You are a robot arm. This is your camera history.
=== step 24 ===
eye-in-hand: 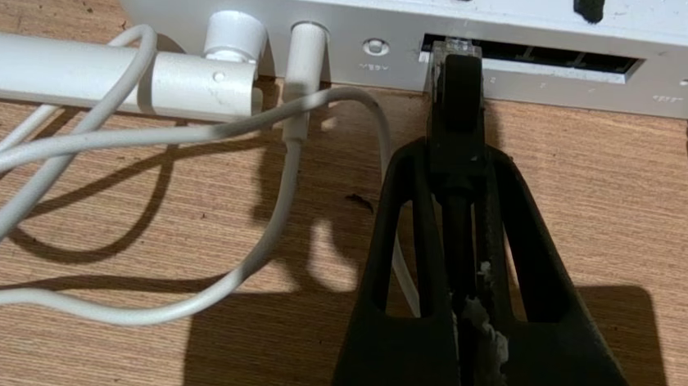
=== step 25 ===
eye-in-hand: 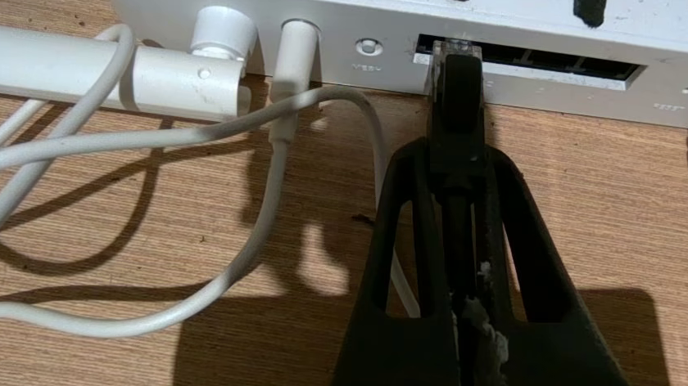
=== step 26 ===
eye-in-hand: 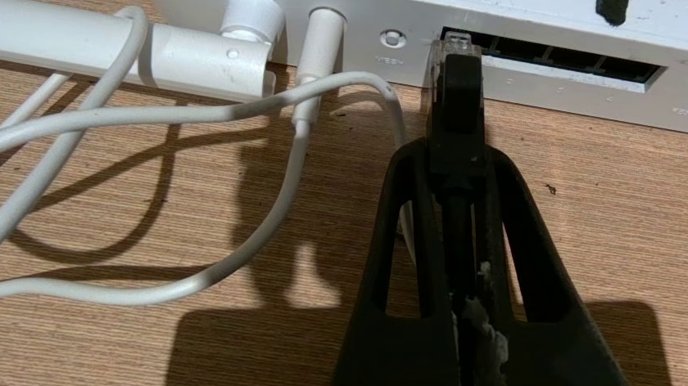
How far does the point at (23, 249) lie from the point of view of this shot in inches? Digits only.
4.8

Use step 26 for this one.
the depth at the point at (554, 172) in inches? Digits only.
5.1

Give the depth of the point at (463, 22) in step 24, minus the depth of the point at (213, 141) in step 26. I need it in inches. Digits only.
-0.8

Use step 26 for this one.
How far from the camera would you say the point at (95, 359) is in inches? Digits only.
4.4

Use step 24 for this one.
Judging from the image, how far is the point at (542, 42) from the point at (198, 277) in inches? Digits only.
3.7

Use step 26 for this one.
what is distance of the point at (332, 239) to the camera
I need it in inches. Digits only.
4.8

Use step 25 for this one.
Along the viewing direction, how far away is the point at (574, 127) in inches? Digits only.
5.3

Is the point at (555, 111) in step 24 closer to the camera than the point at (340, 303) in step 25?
Nope.

